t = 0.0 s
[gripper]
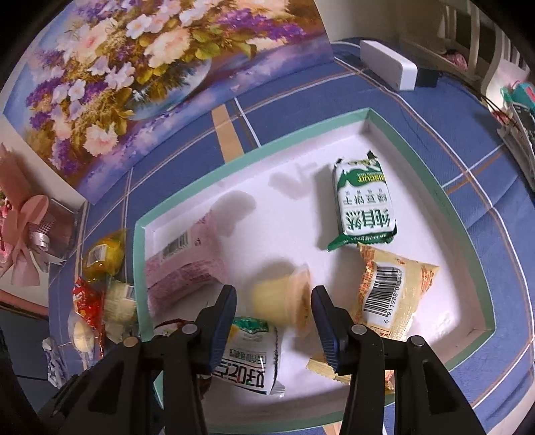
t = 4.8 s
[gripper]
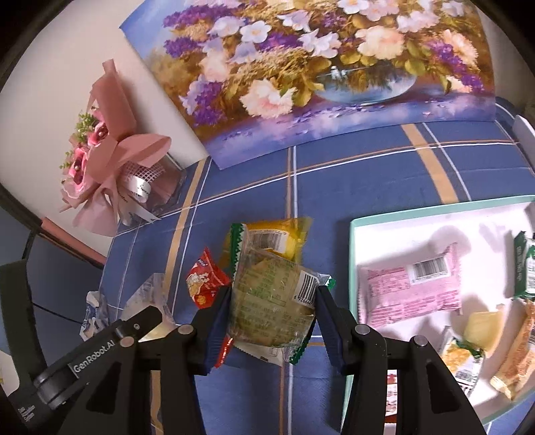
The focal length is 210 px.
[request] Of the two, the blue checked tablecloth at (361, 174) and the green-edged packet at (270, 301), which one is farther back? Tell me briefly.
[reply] The blue checked tablecloth lies farther out.
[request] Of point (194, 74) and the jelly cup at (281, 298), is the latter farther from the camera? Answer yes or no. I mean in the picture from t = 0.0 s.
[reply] No.
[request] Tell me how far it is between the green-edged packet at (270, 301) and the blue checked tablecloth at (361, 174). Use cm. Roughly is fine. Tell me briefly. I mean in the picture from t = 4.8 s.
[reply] Approximately 22 cm.
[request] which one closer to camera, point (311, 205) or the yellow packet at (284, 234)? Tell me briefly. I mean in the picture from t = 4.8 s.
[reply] The yellow packet at (284, 234).
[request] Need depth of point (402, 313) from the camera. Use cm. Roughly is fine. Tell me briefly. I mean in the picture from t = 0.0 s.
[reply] That's 9 cm.
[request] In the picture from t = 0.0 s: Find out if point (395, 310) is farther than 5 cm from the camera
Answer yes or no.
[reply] Yes.
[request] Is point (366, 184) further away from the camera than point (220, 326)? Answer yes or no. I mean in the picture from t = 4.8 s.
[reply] Yes.
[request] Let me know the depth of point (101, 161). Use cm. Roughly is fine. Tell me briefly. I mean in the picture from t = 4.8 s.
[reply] 22 cm.
